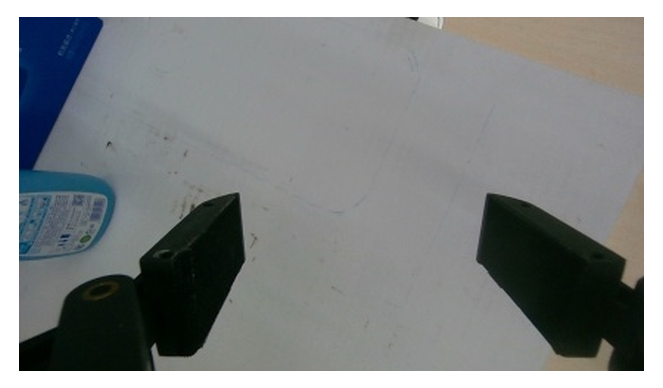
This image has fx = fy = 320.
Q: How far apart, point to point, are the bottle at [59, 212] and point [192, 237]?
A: About 32.5 cm
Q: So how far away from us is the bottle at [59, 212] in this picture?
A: About 30.4 cm
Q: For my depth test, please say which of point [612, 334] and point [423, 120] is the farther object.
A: Point [423, 120]
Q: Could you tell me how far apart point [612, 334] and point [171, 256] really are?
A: About 9.2 cm
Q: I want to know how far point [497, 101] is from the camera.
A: About 29.3 cm
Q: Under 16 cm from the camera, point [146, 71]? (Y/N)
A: N
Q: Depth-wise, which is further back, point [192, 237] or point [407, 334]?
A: Point [407, 334]
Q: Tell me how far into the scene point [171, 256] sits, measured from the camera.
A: About 6.6 cm
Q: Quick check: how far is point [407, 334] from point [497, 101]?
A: About 22.8 cm
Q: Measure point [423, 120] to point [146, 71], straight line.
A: About 31.8 cm
